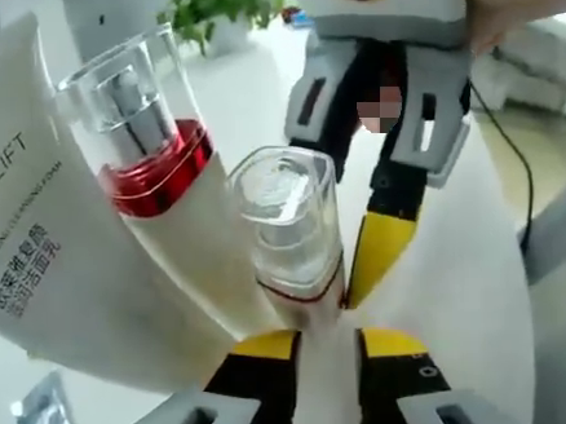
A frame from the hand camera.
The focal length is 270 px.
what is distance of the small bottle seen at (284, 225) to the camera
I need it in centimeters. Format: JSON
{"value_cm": 7}

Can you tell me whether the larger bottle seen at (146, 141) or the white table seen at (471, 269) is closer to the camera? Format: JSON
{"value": "larger bottle"}

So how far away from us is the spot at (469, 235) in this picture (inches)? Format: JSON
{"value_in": 7}

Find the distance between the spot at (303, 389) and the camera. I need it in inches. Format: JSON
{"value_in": 5}

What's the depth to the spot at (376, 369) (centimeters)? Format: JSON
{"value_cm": 7}

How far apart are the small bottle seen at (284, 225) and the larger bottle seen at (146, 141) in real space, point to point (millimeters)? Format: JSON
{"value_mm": 49}

